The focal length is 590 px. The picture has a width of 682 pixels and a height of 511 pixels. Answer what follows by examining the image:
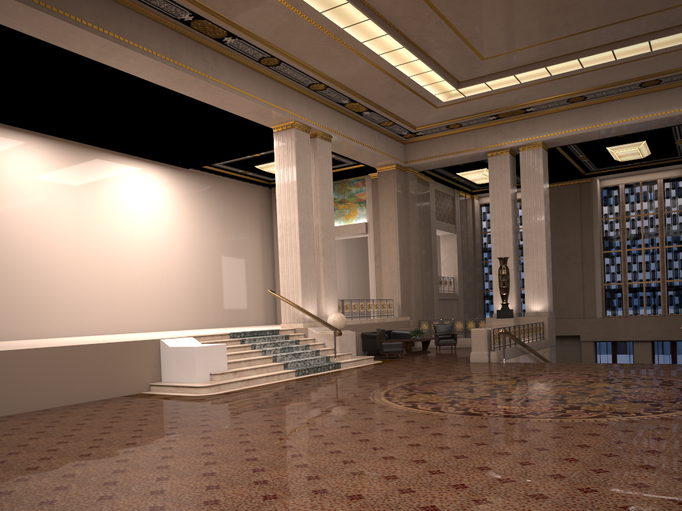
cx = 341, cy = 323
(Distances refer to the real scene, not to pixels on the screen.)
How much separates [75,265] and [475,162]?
13256mm

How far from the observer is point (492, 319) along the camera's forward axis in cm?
1758

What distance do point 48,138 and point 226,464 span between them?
13734mm

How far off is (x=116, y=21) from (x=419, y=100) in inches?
349

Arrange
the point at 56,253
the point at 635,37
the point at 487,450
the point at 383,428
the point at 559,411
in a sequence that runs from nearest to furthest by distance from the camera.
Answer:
the point at 487,450 < the point at 383,428 < the point at 559,411 < the point at 635,37 < the point at 56,253

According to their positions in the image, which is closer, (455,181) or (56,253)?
(56,253)

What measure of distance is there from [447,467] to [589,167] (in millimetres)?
20902

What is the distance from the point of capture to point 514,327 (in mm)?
15433

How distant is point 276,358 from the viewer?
1287 cm

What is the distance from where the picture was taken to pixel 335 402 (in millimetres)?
8662

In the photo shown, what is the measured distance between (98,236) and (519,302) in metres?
13.1

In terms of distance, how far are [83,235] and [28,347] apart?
7790mm

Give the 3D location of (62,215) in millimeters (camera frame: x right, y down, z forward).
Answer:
(-7492, -2901, 15810)

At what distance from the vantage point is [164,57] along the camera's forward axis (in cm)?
1153

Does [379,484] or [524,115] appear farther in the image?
[524,115]

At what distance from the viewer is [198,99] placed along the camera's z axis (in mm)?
13447

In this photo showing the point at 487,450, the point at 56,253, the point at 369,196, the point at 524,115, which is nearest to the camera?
the point at 487,450

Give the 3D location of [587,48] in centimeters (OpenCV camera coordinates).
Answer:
(593, -661, 1415)

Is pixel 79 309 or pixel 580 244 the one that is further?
pixel 580 244

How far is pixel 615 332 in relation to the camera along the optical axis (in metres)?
23.1

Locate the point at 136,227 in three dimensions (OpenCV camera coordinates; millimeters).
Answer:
(-6219, -2905, 17818)

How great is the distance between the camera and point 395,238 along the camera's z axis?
2021 centimetres

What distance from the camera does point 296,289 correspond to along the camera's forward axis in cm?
1543
